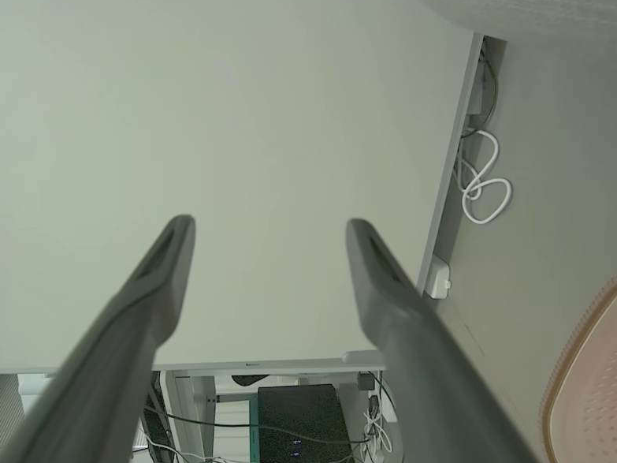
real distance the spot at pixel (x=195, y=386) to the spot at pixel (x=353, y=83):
115.1 cm
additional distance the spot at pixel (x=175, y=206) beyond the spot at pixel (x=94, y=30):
18.9 cm
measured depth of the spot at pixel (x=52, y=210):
73.7 cm
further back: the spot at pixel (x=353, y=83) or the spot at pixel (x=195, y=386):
The spot at pixel (x=195, y=386)
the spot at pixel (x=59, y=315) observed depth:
88.0 cm
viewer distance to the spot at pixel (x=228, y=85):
66.6 cm
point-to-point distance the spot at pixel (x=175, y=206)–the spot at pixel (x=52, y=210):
24.9 cm
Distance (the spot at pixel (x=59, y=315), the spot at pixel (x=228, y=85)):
68.2 cm
